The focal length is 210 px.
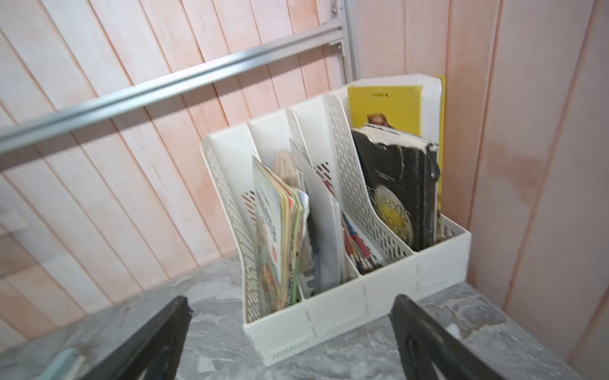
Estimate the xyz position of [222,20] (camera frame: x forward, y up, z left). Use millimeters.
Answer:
(372, 273, 122)

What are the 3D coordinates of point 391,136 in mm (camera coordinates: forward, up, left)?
(287, 65, -133)

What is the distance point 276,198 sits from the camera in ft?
0.81

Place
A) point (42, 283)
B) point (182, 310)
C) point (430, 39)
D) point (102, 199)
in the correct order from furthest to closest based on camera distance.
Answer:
point (42, 283) > point (102, 199) > point (430, 39) > point (182, 310)

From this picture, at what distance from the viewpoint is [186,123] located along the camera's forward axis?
1.344ft

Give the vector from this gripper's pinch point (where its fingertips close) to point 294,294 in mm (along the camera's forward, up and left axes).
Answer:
(158, -68, -1)

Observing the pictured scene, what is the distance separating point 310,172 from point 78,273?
0.58 m

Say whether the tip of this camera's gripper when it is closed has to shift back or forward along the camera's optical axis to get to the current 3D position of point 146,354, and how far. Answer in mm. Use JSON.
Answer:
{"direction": "back", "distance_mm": 28}

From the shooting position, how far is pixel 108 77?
36.1 cm

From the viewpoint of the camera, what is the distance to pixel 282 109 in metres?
0.41

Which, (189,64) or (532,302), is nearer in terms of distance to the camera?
(532,302)

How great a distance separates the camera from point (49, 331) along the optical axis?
0.50 m

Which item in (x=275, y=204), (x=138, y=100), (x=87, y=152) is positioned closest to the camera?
(x=275, y=204)

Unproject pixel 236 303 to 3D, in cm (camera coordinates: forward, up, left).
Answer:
(41.1, -20.9, 11.0)

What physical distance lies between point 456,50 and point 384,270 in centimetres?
25.9

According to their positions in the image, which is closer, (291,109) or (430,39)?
(430,39)

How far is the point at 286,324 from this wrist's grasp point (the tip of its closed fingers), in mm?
201

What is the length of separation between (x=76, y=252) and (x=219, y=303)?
338 millimetres

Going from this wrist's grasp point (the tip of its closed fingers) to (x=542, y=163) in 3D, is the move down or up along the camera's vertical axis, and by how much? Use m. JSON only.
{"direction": "up", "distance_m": 0.072}

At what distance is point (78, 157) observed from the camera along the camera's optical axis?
0.40 metres

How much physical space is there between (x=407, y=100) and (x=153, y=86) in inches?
15.43

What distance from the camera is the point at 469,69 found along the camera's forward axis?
0.791ft

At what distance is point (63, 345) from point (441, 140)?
0.78 metres

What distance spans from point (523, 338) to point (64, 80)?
742 millimetres

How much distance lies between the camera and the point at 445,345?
6.6 cm

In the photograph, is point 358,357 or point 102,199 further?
point 102,199

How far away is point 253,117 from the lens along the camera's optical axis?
16.70 inches
